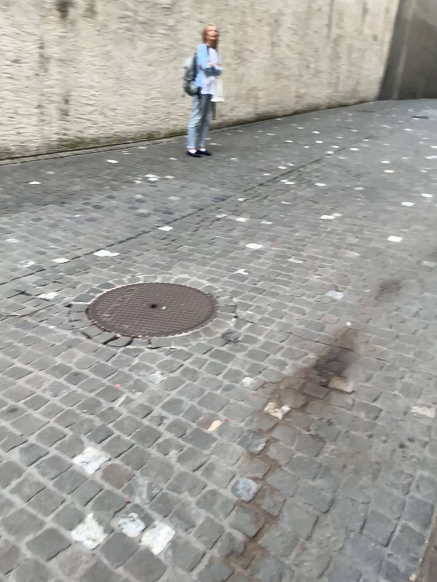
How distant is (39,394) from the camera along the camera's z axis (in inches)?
86.2

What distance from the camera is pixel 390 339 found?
2.77 metres

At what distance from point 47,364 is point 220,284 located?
128 cm

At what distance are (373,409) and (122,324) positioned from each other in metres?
1.32

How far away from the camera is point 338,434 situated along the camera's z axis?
6.86ft

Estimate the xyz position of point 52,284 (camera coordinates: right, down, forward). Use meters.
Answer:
(-1.02, -0.04, 3.25)

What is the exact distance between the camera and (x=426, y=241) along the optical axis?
419 cm

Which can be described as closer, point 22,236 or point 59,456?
point 59,456

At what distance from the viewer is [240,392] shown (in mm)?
2316

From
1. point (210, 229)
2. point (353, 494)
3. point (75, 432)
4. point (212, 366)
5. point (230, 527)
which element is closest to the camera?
point (230, 527)

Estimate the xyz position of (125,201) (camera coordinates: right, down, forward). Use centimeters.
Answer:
(-87, -83, 493)

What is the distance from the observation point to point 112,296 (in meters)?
3.09

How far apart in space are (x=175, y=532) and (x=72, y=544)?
1.00ft

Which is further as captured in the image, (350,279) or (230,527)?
(350,279)

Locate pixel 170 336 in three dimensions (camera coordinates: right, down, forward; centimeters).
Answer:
(-25, 23, 272)

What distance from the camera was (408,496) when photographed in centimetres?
183

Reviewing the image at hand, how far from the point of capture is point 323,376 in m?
2.44

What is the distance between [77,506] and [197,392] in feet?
2.48

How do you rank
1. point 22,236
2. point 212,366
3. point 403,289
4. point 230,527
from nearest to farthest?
point 230,527 < point 212,366 < point 403,289 < point 22,236

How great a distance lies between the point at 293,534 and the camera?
1.68m

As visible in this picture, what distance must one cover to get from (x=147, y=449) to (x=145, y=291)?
1369 millimetres

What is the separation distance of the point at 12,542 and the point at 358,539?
1.04 meters

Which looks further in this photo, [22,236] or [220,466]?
[22,236]
